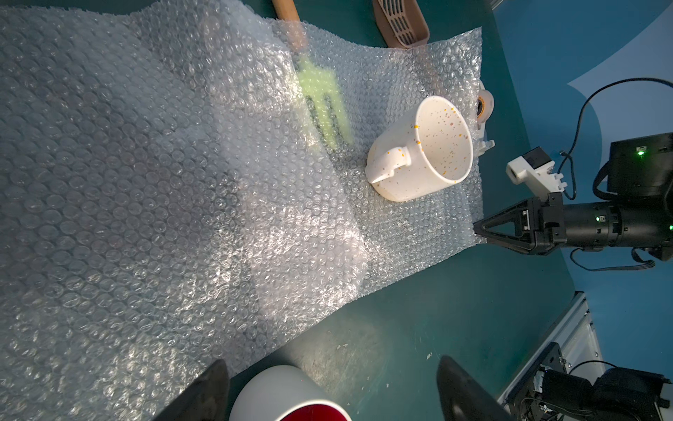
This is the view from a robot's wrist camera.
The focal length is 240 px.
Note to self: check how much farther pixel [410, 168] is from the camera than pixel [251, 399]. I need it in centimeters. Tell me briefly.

Around 7.0 cm, I think.

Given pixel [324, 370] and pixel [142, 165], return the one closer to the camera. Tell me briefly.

It looks like pixel [142, 165] is nearer.

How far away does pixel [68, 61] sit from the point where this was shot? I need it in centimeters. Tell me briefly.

Depth: 17.7 cm.

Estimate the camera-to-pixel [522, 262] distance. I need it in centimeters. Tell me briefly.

46.3 cm, roughly.

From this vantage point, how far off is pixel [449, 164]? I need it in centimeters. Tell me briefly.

Approximately 27.0 cm.

